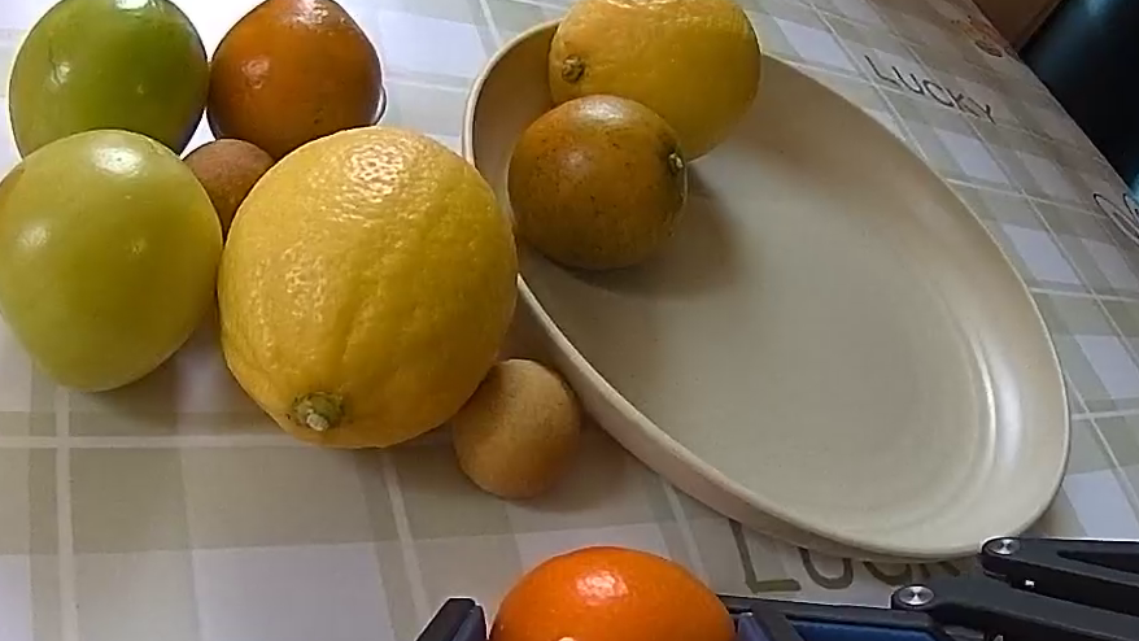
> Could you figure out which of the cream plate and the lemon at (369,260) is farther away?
The cream plate.
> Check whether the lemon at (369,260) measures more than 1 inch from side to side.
Yes.
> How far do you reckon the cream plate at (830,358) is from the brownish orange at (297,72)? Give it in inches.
6.3 inches.
